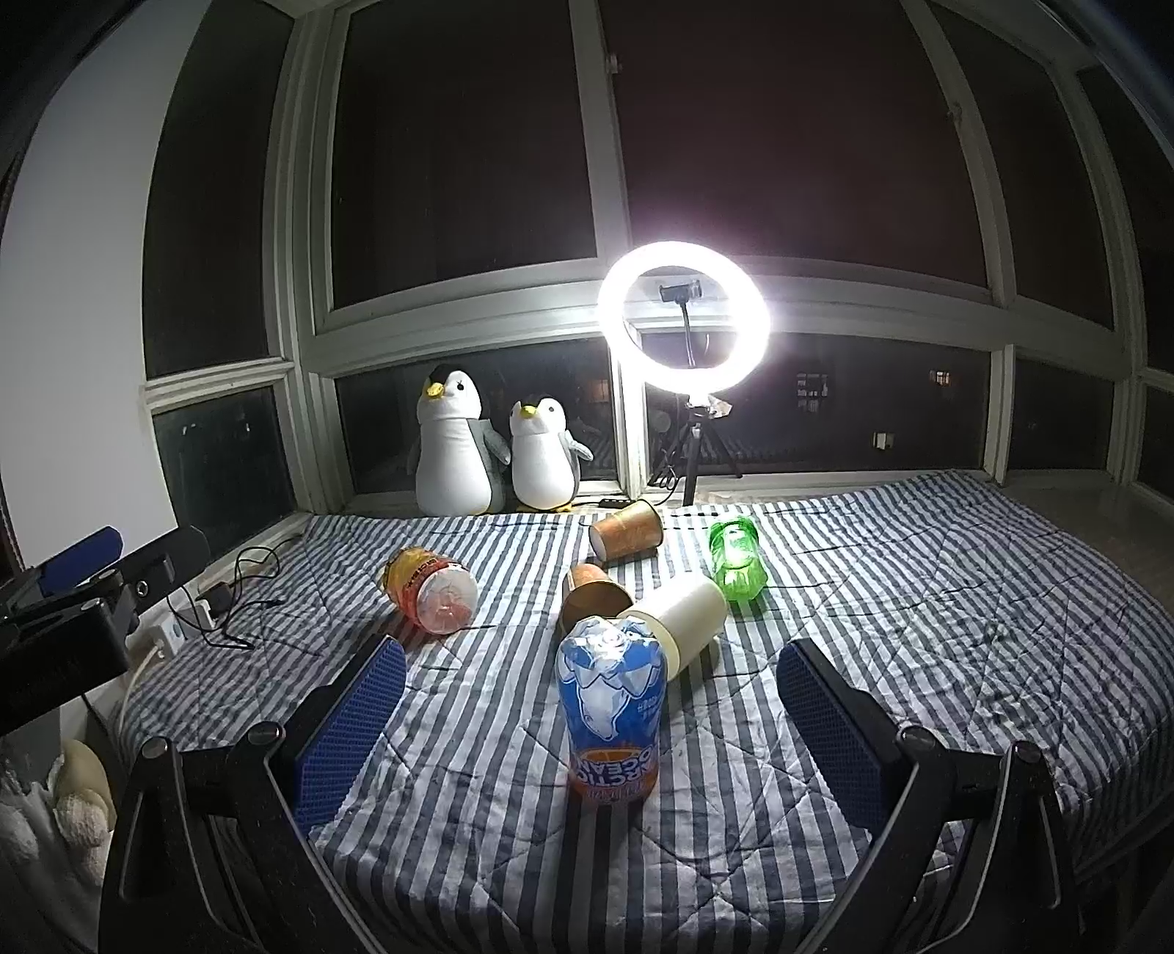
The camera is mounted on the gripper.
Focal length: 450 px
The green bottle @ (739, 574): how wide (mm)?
54 mm.
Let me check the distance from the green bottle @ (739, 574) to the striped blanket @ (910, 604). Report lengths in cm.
22 cm.
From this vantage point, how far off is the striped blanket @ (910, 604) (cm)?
43 cm.
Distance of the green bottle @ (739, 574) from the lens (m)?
0.49 m.
